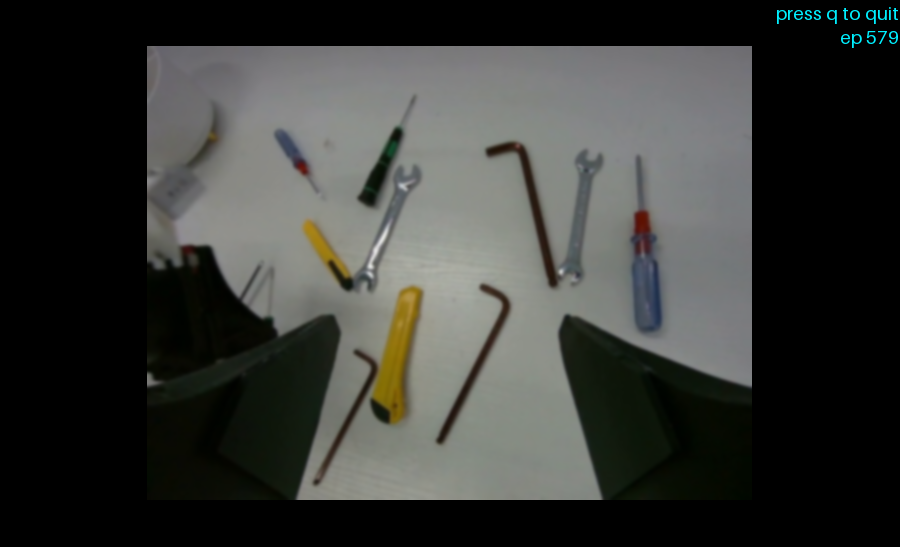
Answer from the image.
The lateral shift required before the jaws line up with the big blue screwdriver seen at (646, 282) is sixteen centimetres to the right.
